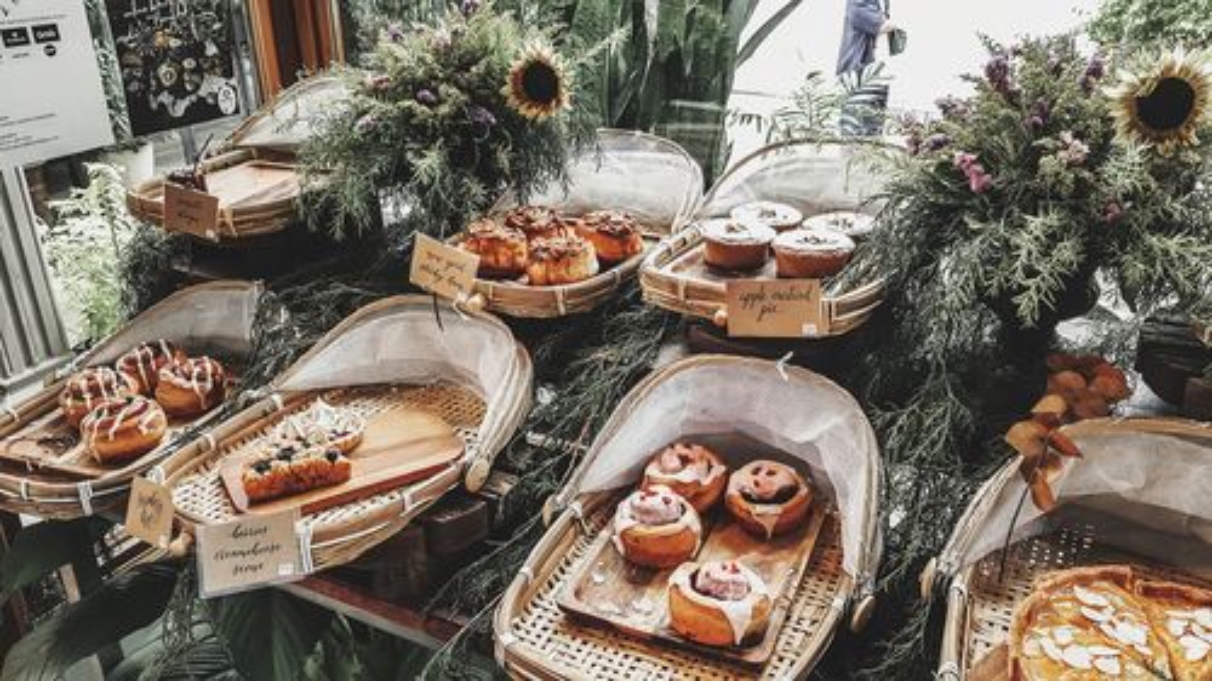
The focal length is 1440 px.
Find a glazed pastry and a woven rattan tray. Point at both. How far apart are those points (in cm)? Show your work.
Glazed pastry: pixel (294, 471), depth ≈ 137.8 cm
Woven rattan tray: pixel (636, 657), depth ≈ 120.7 cm
Gap in the image plane ≈ 35.2 cm
Depth gap = 137.8 − 120.7 = 17.1 cm
Straight-line distance = √(gap in the image plane² + depth gap²) = √(35.2² + 17.1²) = 39.1 cm
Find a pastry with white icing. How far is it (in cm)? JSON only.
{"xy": [718, 604], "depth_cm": 119.0}
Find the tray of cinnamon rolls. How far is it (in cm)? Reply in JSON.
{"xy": [704, 531], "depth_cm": 136.9}
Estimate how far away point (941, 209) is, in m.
1.313
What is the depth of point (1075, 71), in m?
1.260
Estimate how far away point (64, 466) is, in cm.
145.3
